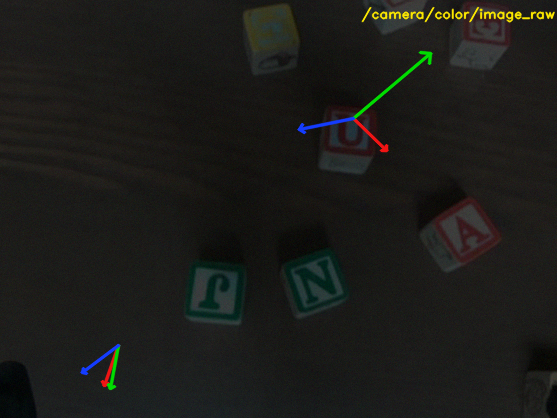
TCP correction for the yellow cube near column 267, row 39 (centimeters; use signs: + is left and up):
1, 1
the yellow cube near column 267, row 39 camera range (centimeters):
35
